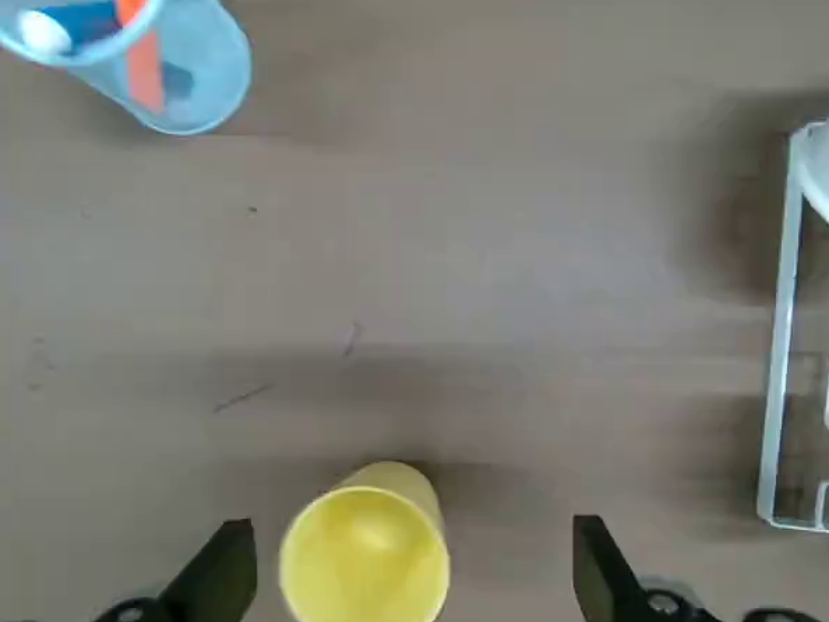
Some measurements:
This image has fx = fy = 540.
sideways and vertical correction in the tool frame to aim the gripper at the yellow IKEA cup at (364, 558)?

38 millimetres left and 88 millimetres down

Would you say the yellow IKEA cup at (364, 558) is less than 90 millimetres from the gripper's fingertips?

no

